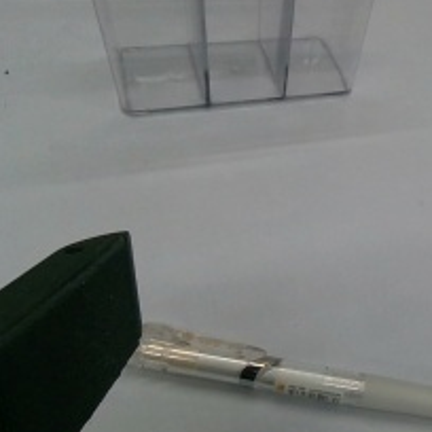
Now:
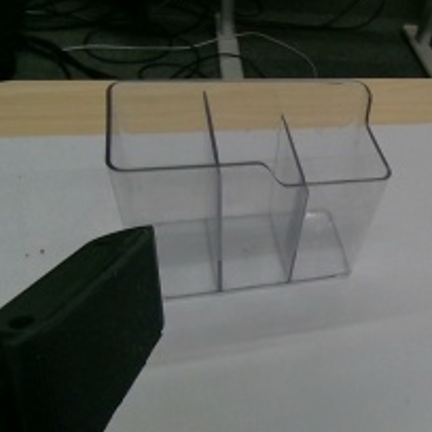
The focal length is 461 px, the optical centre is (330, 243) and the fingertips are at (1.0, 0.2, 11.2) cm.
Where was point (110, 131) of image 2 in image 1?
out of view
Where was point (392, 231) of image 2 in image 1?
[391, 62]
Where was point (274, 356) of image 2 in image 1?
[271, 166]
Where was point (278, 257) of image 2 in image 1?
[271, 78]
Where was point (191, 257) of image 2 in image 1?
[176, 76]
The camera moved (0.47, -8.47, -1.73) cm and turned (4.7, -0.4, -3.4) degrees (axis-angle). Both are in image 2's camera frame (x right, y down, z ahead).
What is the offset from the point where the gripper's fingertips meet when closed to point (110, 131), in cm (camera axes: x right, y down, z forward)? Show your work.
Match in image 1: out of view, so can't triangulate
Estimated depth ≈ 19.3 cm
Right of the camera = (x - centre x) × depth / focal length = (110 - 330) × 19.3 / 461 = -9.2 cm
Down from the camera = (y - centre y) × depth / focal length = (131 - 243) × 19.3 / 461 = -4.7 cm
Offset = (right, down, depth) - fingertips = (-9.2, -4.7, 19.3) - (1.0, 0.2, 11.2) = (-10.2, -4.9, 8.1) cm
Between the fingers? no
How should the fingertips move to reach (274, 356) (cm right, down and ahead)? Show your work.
Match in image 1: (271, 166)
Lens distortion: small
Corrected for the turn = (271, 166) rotated by (-4.7, 0.4, 3.4) degrees = (278, 201)
Disparity in y = 201 - 356 = -155 px
Pixels from centre = 201 - 243 = -42 px
Depth = (focal length × move down - pixels from centre × move ahead) / disparity = (461 × (-8.47) - (-42) × (-1.73)) / (-155) = (-3904.67 - 72.66) / (-155) = -3977.33 / (-155) = 25.7 cm
Right of the camera = (x - centre x) × depth / focal length = (274 - 330) × 25.7 / 461 = -3.1 cm
Down from the camera = (y - centre y) × depth / focal length = (356 - 243) × 25.7 / 461 = 6.3 cm
Offset = (right, down, depth) - fingertips = (-3.1, 6.3, 25.7) - (1.0, 0.2, 11.2) = (-4.1, 6.1, 14.5) cm
Between the fingers? no
